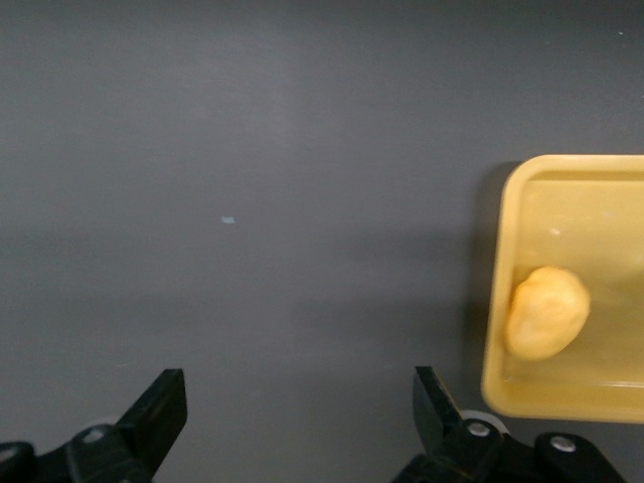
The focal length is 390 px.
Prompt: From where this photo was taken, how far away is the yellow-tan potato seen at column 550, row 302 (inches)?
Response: roughly 13.4 inches

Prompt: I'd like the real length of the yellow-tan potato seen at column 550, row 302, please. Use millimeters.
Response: roughly 86 millimeters

